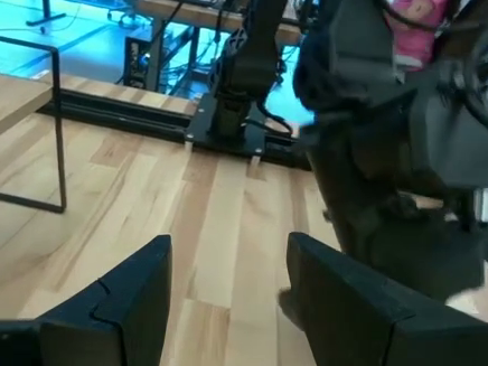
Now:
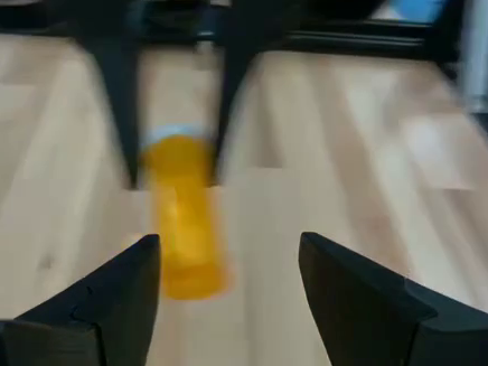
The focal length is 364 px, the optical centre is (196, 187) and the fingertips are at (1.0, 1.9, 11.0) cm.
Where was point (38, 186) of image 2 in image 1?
[111, 246]
